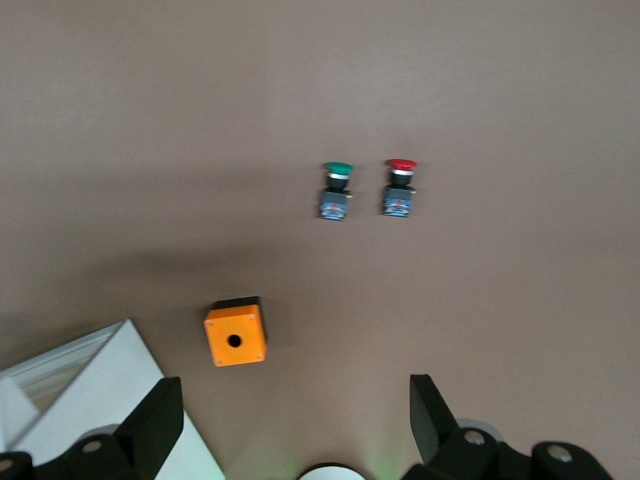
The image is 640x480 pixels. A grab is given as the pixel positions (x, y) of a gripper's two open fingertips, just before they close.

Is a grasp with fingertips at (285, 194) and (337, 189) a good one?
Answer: No

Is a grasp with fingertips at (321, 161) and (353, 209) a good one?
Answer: Yes

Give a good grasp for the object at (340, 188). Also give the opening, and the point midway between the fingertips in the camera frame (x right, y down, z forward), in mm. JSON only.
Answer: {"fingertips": [[316, 187], [355, 193]], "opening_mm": 56, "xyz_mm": [20, -73, 554]}

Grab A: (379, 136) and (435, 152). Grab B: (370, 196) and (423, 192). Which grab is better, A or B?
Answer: B

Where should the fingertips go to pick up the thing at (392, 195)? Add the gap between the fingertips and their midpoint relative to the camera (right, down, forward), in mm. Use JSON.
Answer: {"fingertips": [[379, 184], [417, 189]], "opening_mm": 57, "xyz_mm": [109, -78, 555]}

